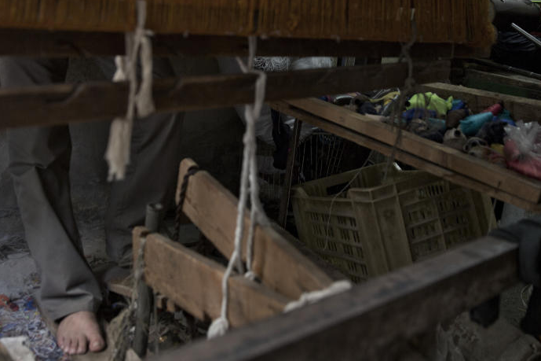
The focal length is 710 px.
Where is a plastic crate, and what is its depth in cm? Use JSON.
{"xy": [385, 219], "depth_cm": 224.4}
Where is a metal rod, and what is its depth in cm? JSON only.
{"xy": [144, 288], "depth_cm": 158.2}
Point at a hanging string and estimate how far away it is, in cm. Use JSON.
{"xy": [244, 192], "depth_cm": 120.2}
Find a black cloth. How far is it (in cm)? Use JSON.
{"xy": [539, 268], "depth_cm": 126.1}
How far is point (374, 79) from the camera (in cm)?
144.1
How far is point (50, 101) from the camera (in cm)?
105.9
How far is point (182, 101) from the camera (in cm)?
116.4
